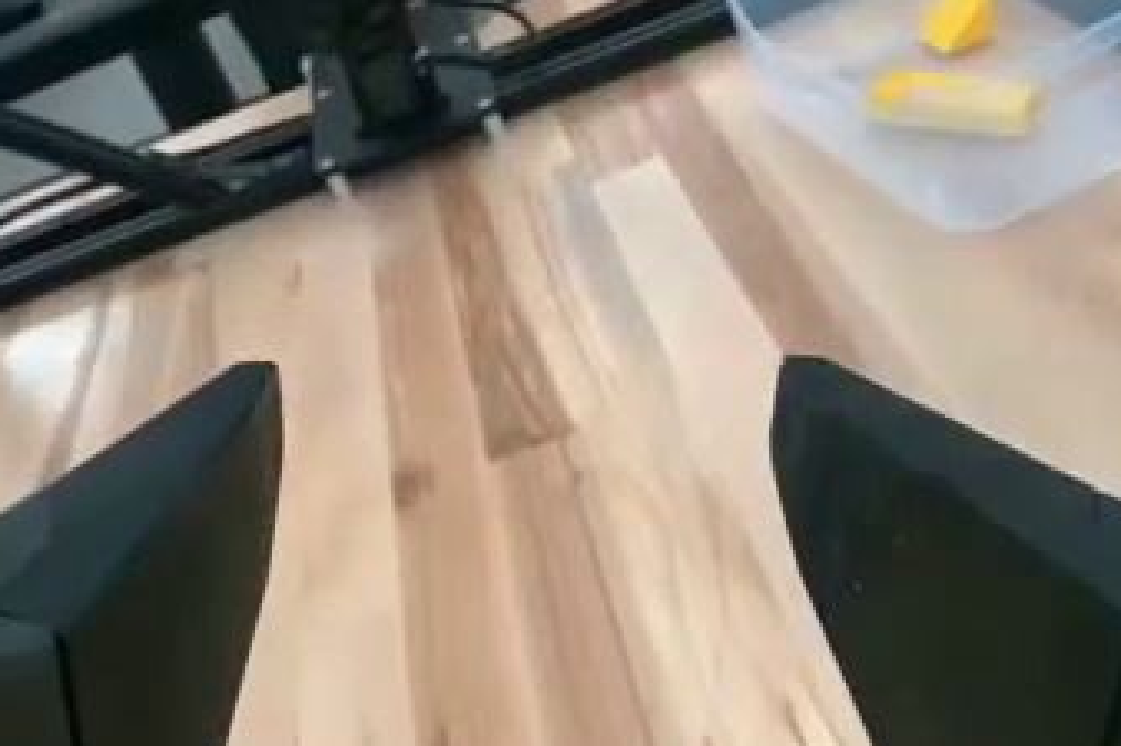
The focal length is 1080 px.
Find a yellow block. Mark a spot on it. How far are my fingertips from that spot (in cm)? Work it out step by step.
Where the fingertips would meet: at (534, 409), depth ~ 10.9 cm
Yellow block: at (933, 101), depth ~ 47.2 cm
Ahead = object depth - fingertip depth = 47.2 - 10.9 = 36.3 cm
Right of the fingertips ~ 21.2 cm
Down from the fingertips ~ -7.4 cm
Distance = sqrt(ahead**2 + right**2 + down**2) = sqrt(36.3**2 + 21.2**2 + (-7.4)**2) = 42.7 cm
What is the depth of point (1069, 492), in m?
0.075
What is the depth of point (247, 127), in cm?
83.8
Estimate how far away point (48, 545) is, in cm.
6.6
